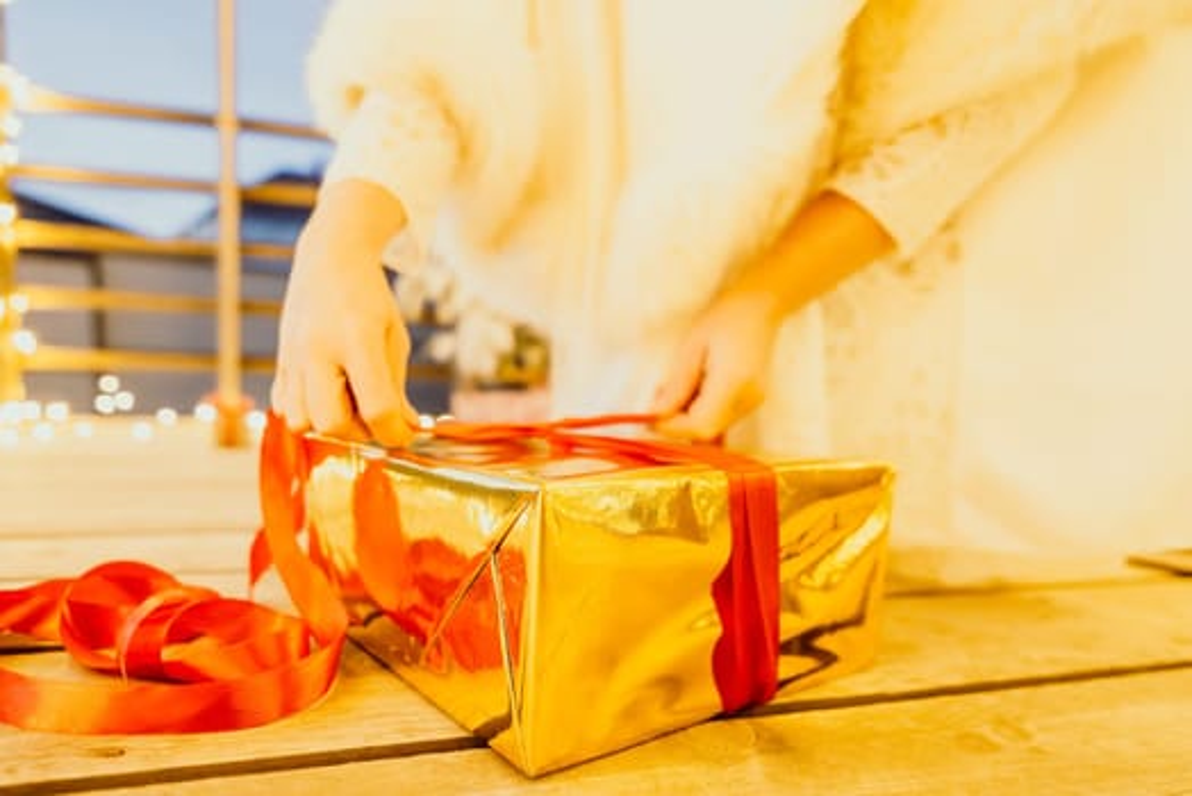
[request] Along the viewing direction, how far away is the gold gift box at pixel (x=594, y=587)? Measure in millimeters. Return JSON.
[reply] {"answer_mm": 616}
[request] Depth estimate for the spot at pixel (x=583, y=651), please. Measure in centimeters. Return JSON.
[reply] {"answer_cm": 61.7}
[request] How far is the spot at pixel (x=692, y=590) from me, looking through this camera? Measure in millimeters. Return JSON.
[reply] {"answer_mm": 652}
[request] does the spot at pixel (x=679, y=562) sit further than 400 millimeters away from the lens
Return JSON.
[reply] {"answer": true}
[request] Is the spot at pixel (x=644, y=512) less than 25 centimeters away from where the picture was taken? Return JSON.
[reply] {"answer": false}
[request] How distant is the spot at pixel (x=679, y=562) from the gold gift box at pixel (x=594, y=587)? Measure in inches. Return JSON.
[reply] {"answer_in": 2.0}
